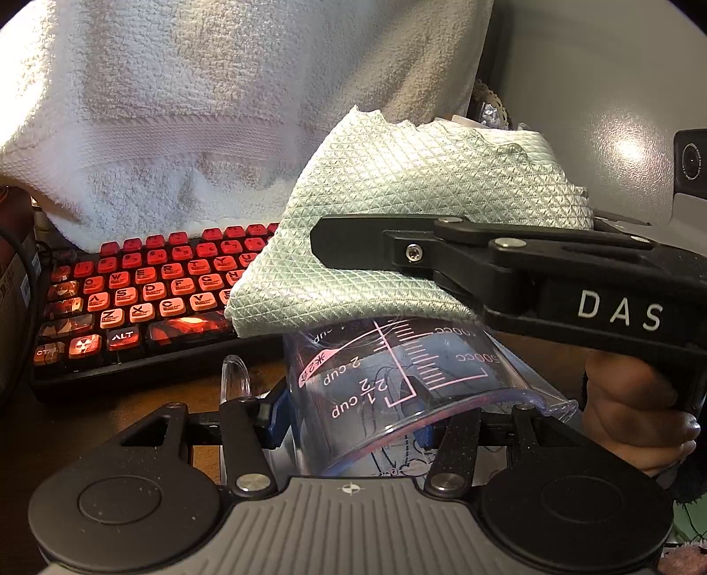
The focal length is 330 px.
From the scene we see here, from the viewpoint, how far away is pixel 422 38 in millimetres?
297

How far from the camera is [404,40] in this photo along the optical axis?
287 millimetres

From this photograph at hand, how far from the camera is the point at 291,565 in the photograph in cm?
4.0

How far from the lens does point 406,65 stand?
12.19 inches

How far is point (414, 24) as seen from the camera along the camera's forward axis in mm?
281

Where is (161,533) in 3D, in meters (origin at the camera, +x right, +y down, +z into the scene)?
(-0.035, 0.042, 0.040)

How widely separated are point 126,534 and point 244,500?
27 millimetres

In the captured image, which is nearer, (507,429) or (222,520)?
(222,520)

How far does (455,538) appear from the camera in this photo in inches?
1.77

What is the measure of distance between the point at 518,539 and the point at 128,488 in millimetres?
77

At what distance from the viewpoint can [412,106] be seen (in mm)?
338

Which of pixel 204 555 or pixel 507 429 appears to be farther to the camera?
pixel 507 429

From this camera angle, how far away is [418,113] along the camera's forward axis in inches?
13.73

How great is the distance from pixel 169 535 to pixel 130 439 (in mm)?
41

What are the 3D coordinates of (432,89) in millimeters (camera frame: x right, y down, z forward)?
(94, -258, 335)
